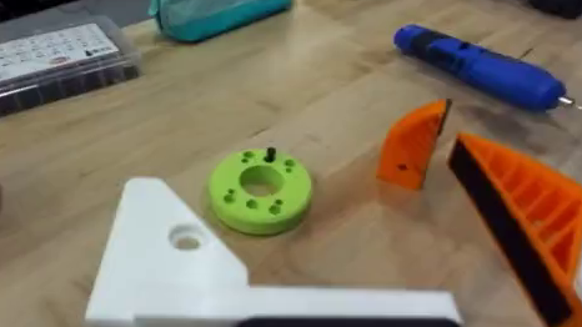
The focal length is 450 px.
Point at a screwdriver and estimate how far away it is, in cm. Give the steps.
Location: (502, 75)
Edge pixels: (482, 90), (495, 53)
Size in pixels = √((495 - 482)² + (90 - 53)²) = 39 px
Actual size ≈ 4.6 cm
Distance from the camera = focal length × actual size / size in pixels = 450 × 4.6 / 39 = 53.1 cm
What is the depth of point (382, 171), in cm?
41.7
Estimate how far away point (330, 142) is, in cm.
46.5
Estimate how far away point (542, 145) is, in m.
0.47
